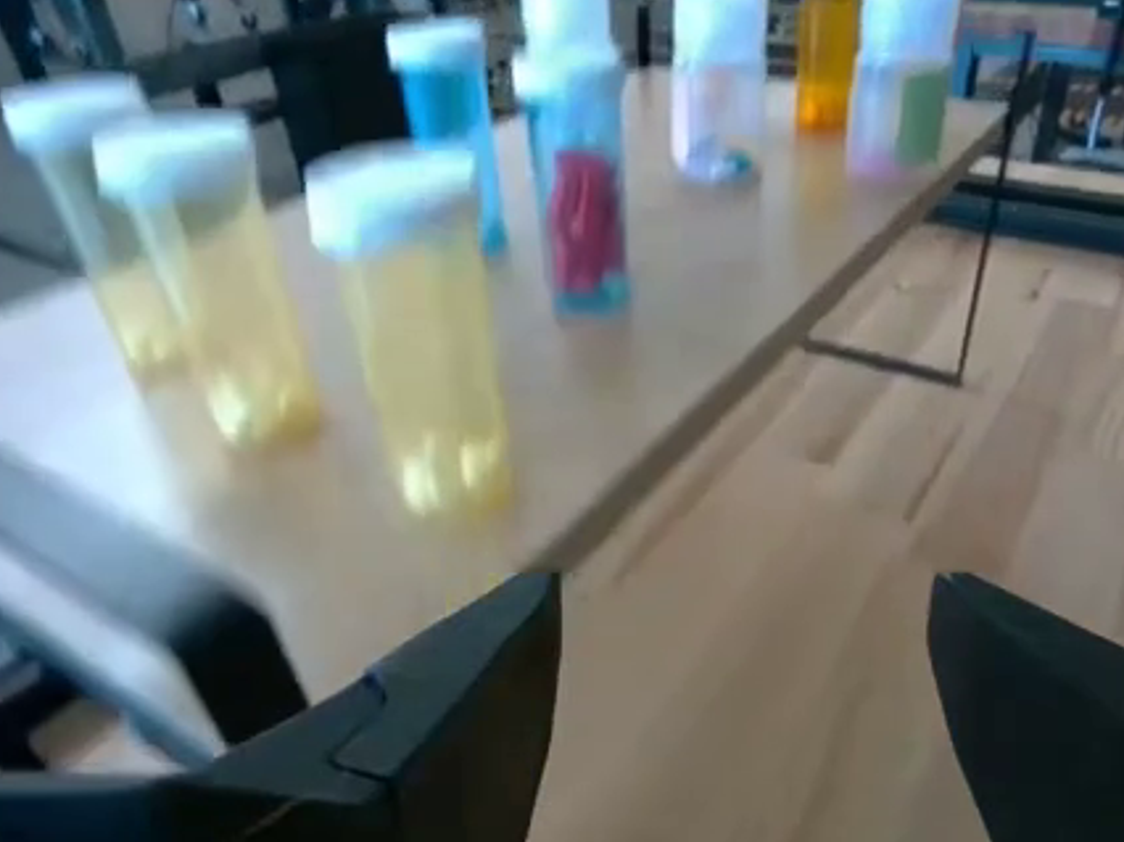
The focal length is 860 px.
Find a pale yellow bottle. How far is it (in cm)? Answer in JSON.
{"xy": [178, 157], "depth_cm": 14.8}
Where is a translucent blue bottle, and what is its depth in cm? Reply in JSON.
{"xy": [434, 48], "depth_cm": 23.0}
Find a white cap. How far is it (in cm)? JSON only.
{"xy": [64, 109], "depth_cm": 17.5}
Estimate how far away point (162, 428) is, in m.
0.189
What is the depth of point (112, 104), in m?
0.181
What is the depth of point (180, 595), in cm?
9.8
